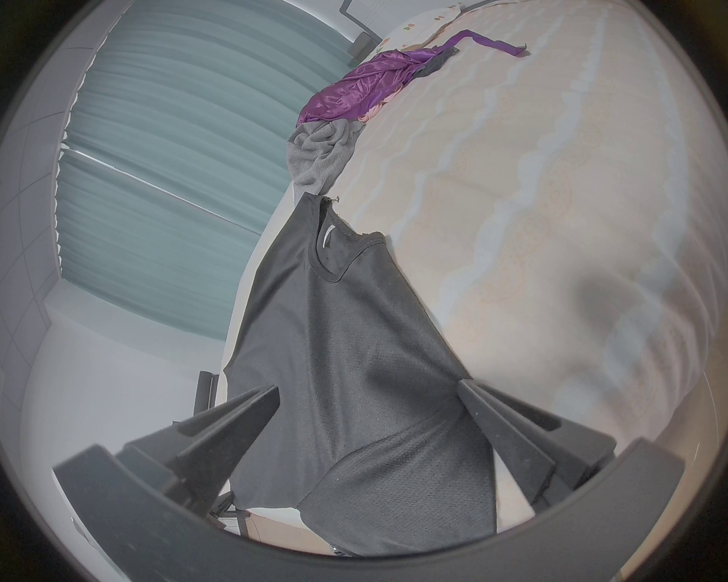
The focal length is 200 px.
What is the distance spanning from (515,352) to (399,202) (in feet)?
0.481

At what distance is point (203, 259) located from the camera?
1.532 metres

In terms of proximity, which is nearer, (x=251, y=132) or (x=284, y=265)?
(x=284, y=265)

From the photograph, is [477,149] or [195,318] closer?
[477,149]

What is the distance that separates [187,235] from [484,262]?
2.093 metres

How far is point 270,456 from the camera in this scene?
0.606 ft

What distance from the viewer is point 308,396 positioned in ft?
0.550

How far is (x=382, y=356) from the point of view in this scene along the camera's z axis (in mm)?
119

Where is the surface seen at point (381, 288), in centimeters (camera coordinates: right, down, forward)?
(1.3, -0.2, 13.9)

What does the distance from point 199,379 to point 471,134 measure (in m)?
2.765

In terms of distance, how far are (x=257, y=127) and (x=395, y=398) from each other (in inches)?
67.68

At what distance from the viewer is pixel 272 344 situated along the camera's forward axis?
28.2 centimetres

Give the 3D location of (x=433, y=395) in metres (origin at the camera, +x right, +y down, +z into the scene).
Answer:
(0.035, 0.052, 0.088)

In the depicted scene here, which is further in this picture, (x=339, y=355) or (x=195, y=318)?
(x=195, y=318)

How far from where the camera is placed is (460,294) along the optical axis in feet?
0.323

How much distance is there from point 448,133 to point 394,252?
0.422ft

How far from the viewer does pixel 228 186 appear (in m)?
1.233

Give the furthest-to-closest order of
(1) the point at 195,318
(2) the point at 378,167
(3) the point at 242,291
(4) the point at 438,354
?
1. (1) the point at 195,318
2. (3) the point at 242,291
3. (2) the point at 378,167
4. (4) the point at 438,354

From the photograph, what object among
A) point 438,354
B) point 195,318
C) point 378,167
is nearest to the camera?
point 438,354

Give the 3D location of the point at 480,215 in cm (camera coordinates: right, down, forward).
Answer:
(6.8, -4.4, 10.0)

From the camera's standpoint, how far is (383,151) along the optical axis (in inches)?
8.91

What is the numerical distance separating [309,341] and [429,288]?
0.127 metres

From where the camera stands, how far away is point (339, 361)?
0.151 meters
